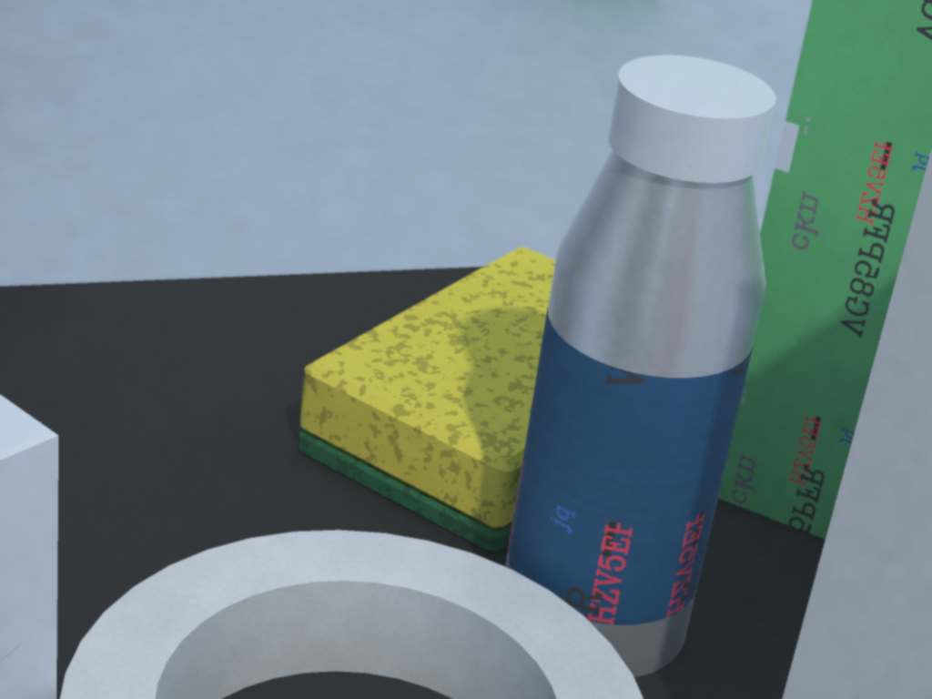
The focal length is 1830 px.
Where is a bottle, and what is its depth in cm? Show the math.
Location: (646, 356)
Opposite edges: (584, 616), (708, 59)
Apparent size = sqrt((708 - 584)**2 + (616 - 59)**2) = 571 px
Real size ~ 11.8 cm
Distance = focal length * real size / apparent size = 1830 * 11.8 / 571 = 37.8 cm
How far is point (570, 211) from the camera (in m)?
2.139
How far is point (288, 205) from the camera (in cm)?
206.6
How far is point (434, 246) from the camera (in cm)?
202.3
